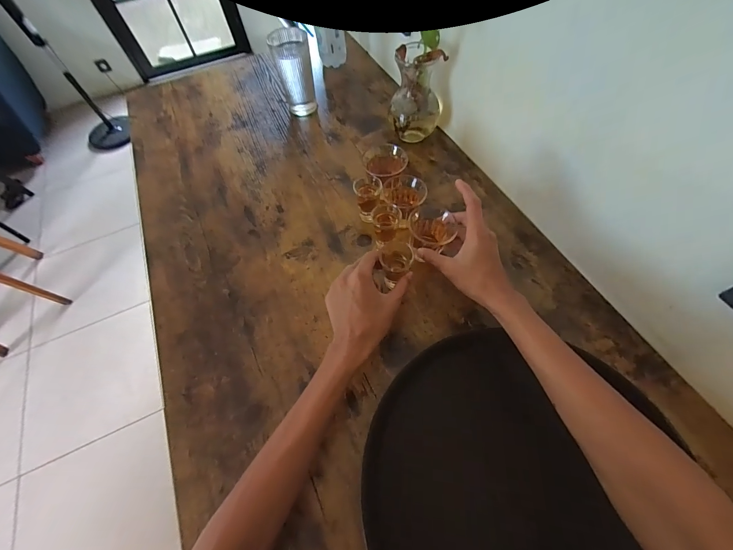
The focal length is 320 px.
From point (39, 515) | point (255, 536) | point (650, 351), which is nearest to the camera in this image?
point (255, 536)

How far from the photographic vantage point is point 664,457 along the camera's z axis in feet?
0.766

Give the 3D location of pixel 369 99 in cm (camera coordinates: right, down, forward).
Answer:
(0.7, -39.9, 71.8)

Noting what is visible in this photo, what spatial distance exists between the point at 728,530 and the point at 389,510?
0.259 metres

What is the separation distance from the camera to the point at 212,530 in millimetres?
269

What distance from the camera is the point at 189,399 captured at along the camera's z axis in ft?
1.356

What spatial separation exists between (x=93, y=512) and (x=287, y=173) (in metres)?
1.580

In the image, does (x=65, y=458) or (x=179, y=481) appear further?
(x=65, y=458)

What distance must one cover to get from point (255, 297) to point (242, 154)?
13.10 inches

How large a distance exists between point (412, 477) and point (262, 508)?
0.161 metres

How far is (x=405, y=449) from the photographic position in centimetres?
36.3

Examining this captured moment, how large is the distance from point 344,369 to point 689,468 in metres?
0.285

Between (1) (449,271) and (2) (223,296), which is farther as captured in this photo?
(2) (223,296)

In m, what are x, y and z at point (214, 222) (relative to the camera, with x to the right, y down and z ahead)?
(-0.270, -0.094, 0.562)

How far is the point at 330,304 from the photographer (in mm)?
394

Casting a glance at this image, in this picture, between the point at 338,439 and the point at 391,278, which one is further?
the point at 391,278

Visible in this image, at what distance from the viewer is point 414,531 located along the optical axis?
0.327m

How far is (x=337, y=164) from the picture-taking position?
610 mm

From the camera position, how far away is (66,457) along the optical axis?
1.283m

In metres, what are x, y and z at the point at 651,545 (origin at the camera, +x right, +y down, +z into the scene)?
(0.209, 0.199, 0.232)

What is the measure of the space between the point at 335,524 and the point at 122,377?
1664 mm

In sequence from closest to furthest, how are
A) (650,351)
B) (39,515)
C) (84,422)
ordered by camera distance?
(650,351), (39,515), (84,422)

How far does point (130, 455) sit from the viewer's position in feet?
4.354
